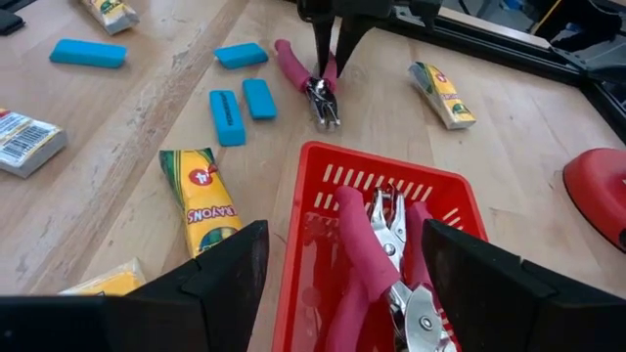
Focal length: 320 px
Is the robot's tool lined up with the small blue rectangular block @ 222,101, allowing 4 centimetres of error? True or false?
False.
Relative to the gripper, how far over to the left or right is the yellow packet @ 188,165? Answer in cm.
Left: 9.3 centimetres.
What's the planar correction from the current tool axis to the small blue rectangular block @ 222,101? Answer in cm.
Left: 8.9 centimetres, then up: 2.2 centimetres.
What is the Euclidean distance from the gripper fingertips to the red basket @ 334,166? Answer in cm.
9.9 centimetres.
